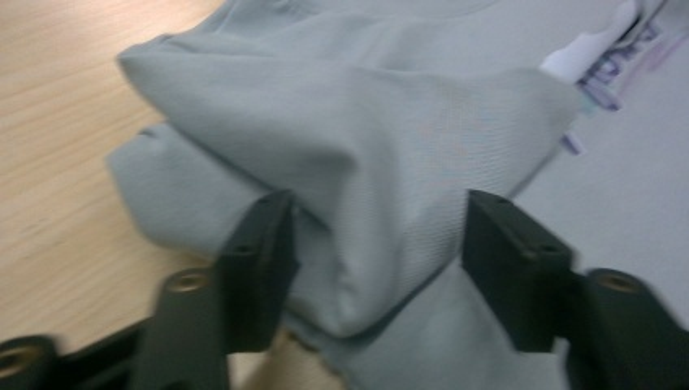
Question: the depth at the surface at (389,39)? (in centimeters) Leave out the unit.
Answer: 16.1

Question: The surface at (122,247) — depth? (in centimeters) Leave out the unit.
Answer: 11.1

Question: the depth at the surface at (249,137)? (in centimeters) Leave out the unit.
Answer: 9.0

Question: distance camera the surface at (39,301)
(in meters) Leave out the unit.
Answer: 0.101

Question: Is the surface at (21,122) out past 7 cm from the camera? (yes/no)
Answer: yes

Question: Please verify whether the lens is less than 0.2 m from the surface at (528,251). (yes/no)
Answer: yes

